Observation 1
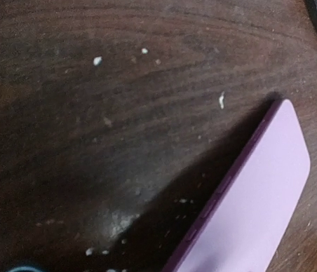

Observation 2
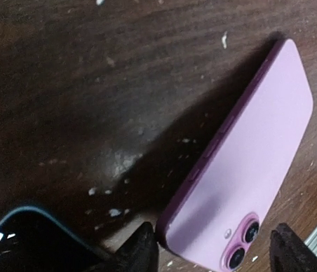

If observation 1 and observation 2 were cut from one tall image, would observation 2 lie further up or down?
Down
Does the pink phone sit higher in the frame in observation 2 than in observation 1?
Yes
